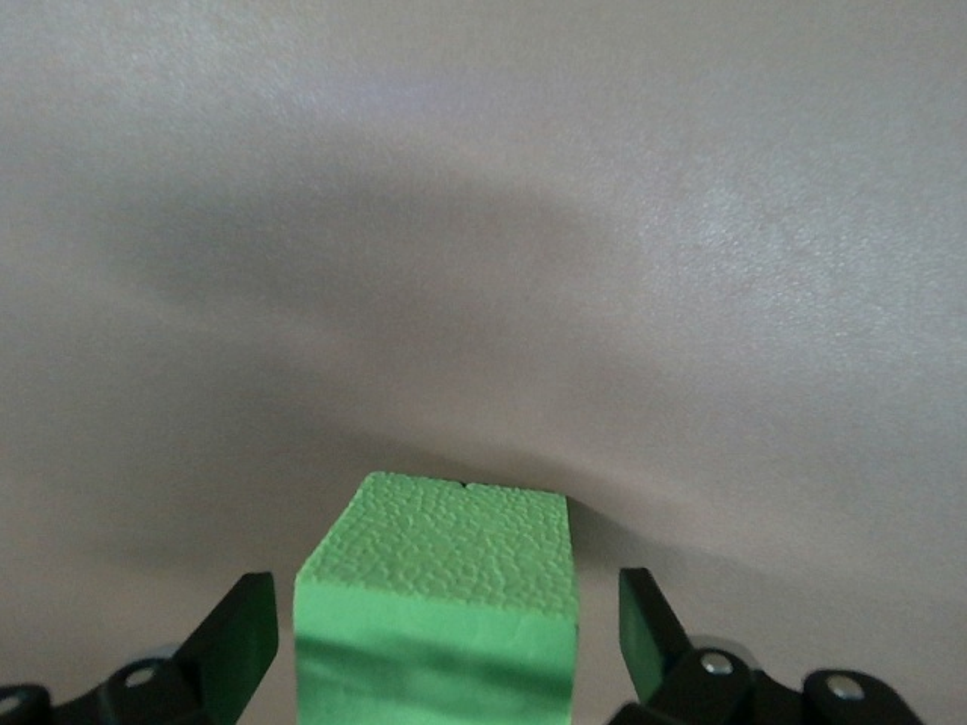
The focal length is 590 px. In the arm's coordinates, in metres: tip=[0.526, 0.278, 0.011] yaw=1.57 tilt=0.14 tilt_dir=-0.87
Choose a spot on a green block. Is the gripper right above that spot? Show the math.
Green block: at (438, 589)
Going straight down, the gripper lands at: (448, 577)
Offset right in the picture ≈ 0.005 m
Offset up in the picture ≈ 0.020 m, ignoring height (the point only appears below the landing spot because of the viewpoint)
Picture right, in the arm's axes = (cos(yaw), sin(yaw)) = (cos(1.57), sin(1.57)) = (0.001, 1.000)
Picture up, in the arm's axes = (-sin(yaw), cos(yaw)) = (-1.000, 0.001)
Move = offset right × picture right + offset up × picture up = 0.005 × (0.001, 1.000) + 0.020 × (-1.000, 0.001) = (-0.020, 0.005) m
New position = tip + move = (0.526, 0.278) + (-0.020, 0.005) = (0.506, 0.283) m
Distance to move = √((-0.020)² + 0.005²) = 0.021 m
Lined up (within 0.02 m)? 0.021 ≥ 0.02, so no
